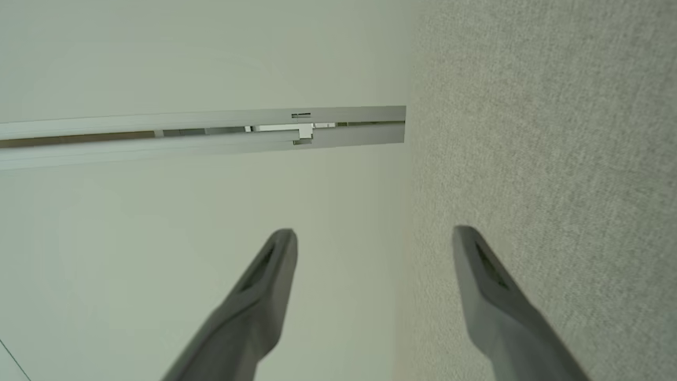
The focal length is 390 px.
**Determine whether the surface at (182, 305) or the surface at (557, 146) is closer to the camera.**
The surface at (557, 146) is nearer.

**How far into the scene is the surface at (380, 278), counting from the camera in inches?**
The surface at (380, 278) sits about 37.2 inches away.

**Determine the distance from the surface at (51, 60) to the surface at (182, 305). In inches, please.**
Estimated: 21.6 inches.

**Of the surface at (50, 214) and the surface at (550, 166), which has the smaller depth?**
That's the surface at (550, 166).

**What's the depth of the surface at (51, 60) in this frame in inches?**
25.7 inches.

